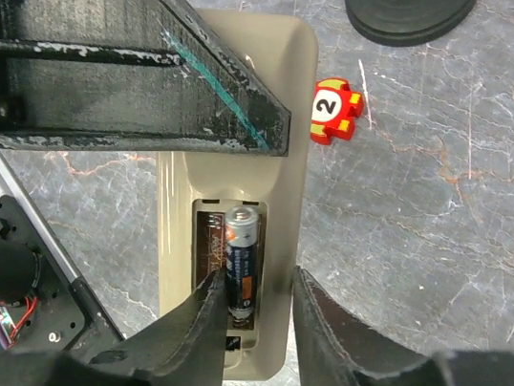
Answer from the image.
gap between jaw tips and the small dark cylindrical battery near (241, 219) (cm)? 2.8 cm.
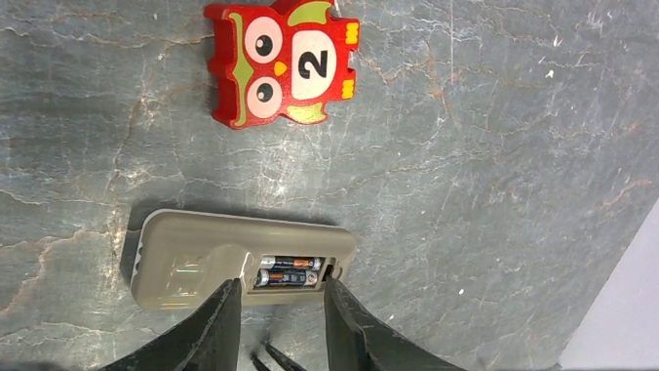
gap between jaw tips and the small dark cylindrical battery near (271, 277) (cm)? 8.0 cm.
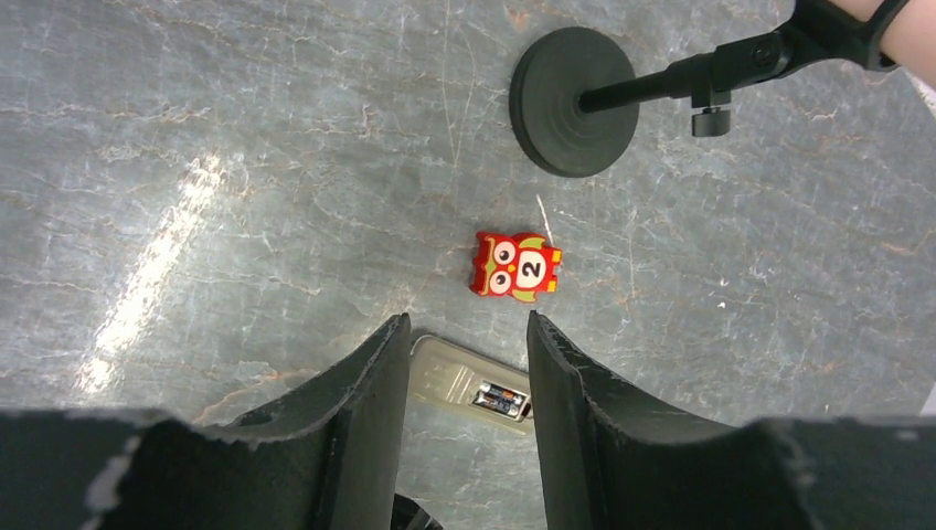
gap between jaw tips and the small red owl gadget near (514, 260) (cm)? 22.4 cm.
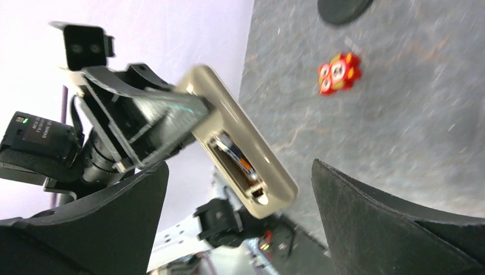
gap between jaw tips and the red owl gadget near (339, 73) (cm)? 30.0 cm.
